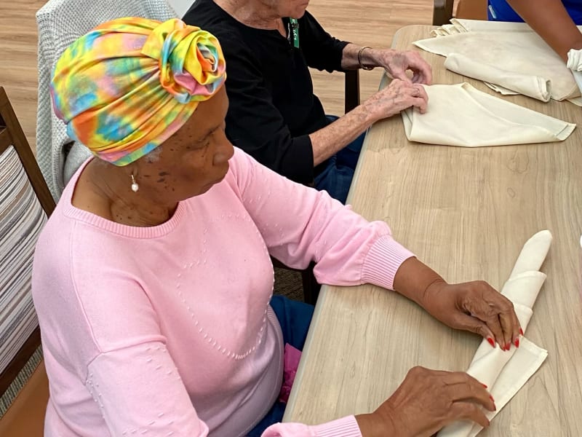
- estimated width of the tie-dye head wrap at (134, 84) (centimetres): 19.3
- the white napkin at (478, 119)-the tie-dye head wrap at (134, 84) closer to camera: tie-dye head wrap
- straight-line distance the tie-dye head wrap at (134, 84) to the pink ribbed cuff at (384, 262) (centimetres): 55.9
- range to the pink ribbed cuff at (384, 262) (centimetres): 163.3
